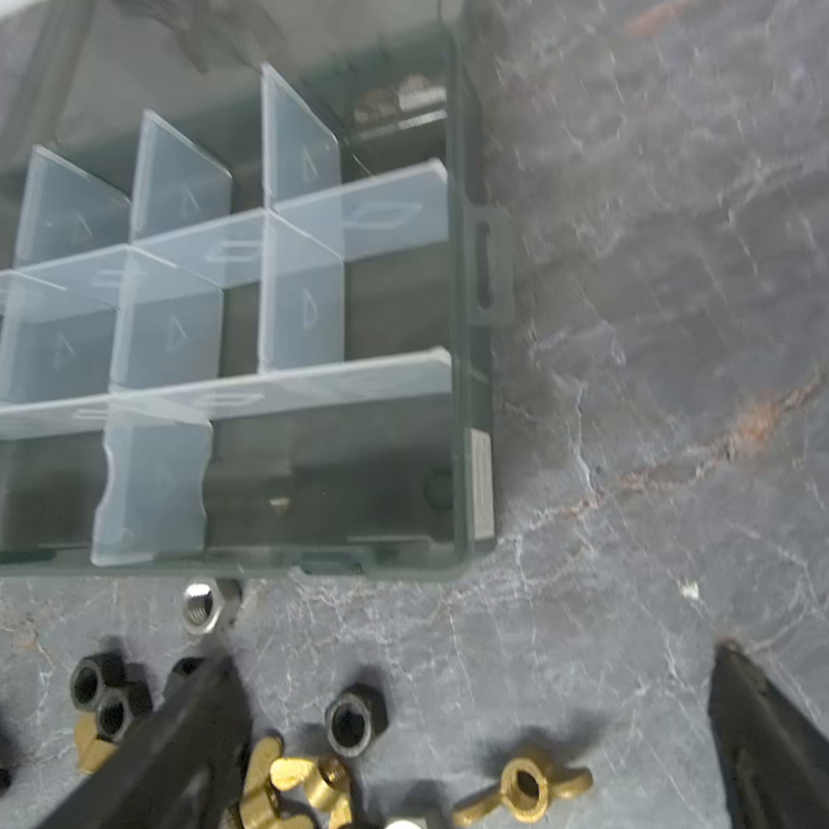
To drag the containers @ column 198, row 329 away from the centre of the photo, which way should it be pulled, left or right?
left

To drag the black hex nut @ column 356, row 723 away from the brass wing nut @ column 524, row 787, should I pull it leftward in the picture?
yes

Is the brass wing nut @ column 524, row 787 the wrong answer to 'which is more to the right in this image, the brass wing nut @ column 524, row 787 or the black hex nut @ column 356, row 723?'
no

